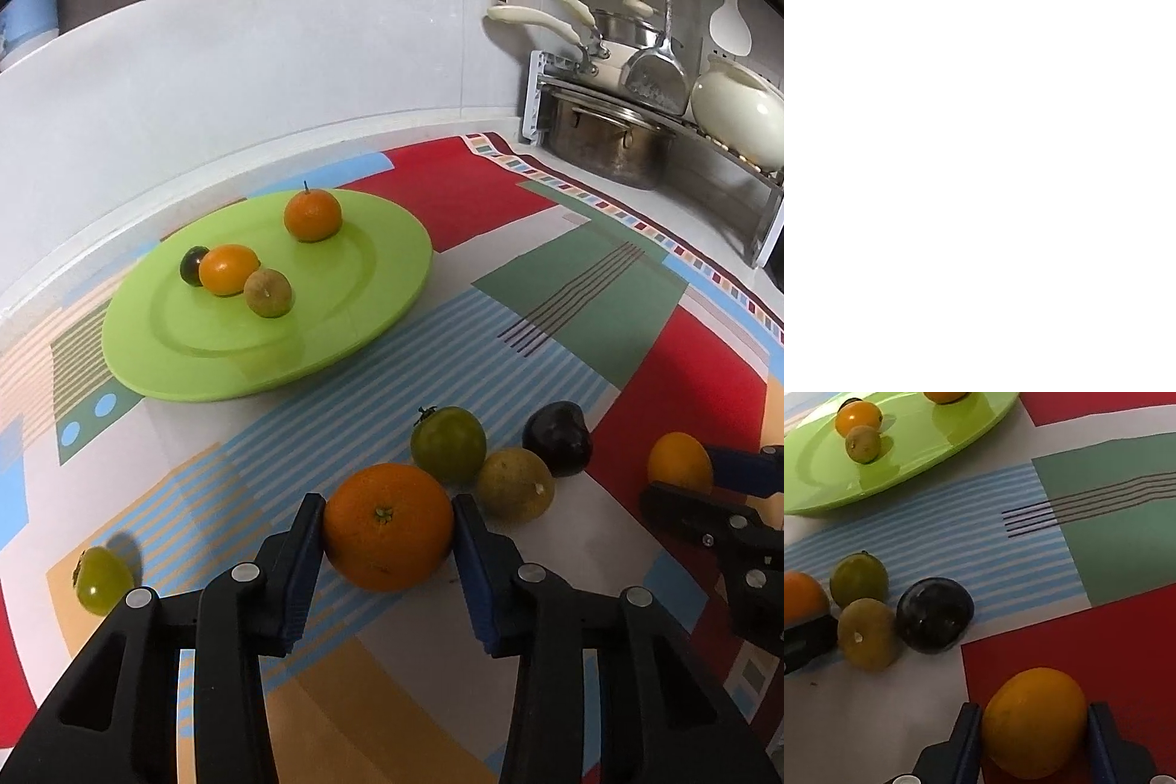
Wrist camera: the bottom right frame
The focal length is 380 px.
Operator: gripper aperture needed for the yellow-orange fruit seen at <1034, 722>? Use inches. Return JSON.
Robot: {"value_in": 1.2}
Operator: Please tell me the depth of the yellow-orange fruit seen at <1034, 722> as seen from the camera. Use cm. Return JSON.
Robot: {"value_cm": 9.8}
